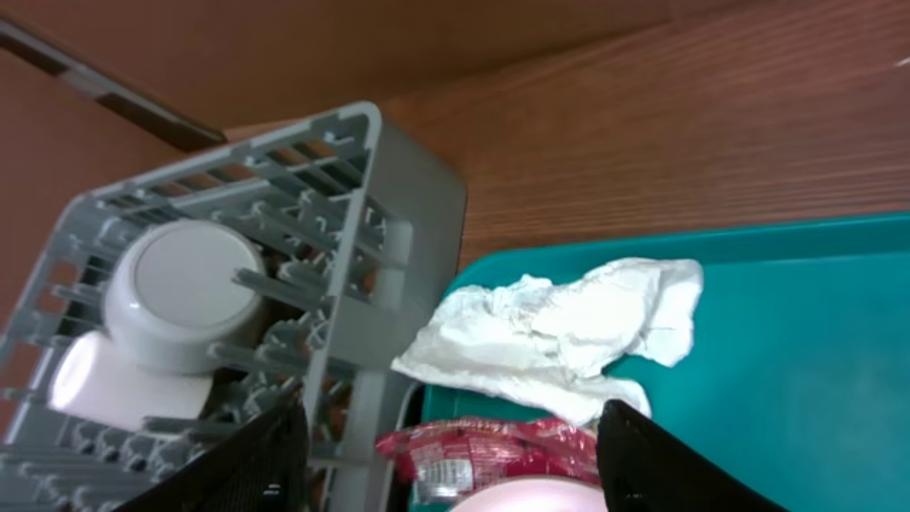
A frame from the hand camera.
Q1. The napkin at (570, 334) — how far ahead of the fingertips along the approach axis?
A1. ~13.6 centimetres

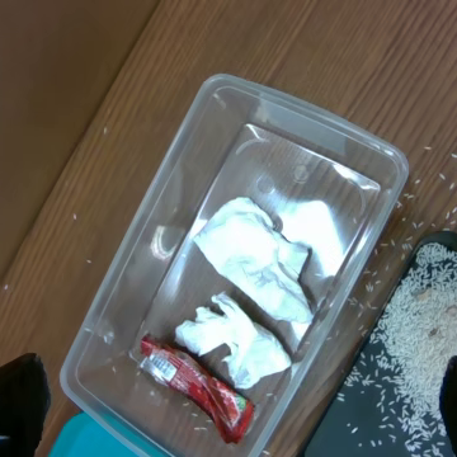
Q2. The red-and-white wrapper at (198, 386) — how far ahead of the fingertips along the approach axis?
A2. ~23.8 centimetres

